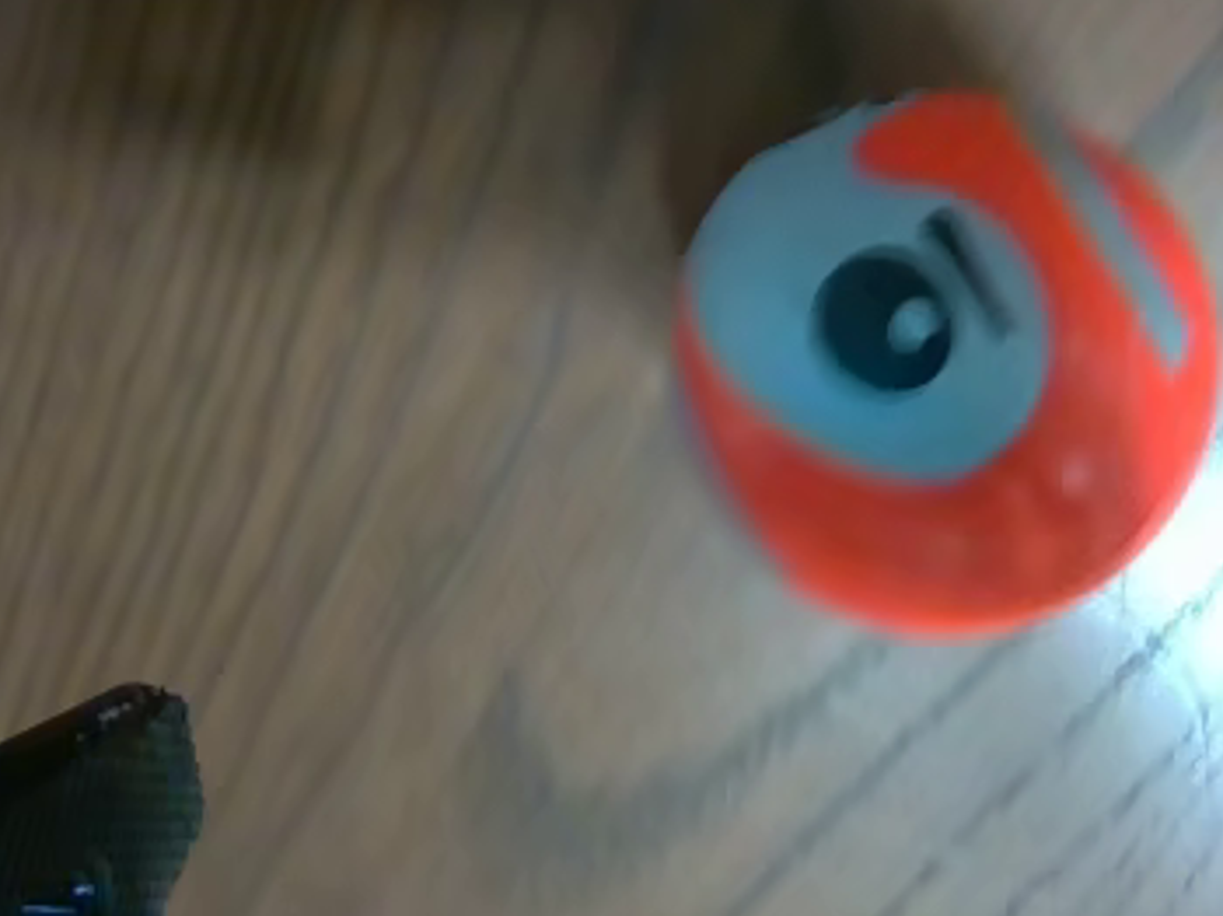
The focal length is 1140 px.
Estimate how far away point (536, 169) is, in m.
0.15
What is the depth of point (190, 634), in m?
0.18
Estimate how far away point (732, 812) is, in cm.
18.3
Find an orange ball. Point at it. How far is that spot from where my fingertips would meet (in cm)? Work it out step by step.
Where the fingertips would meet: at (714, 792), depth ≈ 9.5 cm
Orange ball: at (948, 347), depth ≈ 9.9 cm
Forward = object depth - fingertip depth = 9.9 - 9.5 = 0.4 cm
Right of the fingertips ≈ 2.0 cm
Down from the fingertips ≈ -3.7 cm
Straight-line distance = sqrt(forward^2 + right^2 + down^2) = sqrt(0.4^2 + 2.0^2 + (-3.7)^2) = 4.2 cm
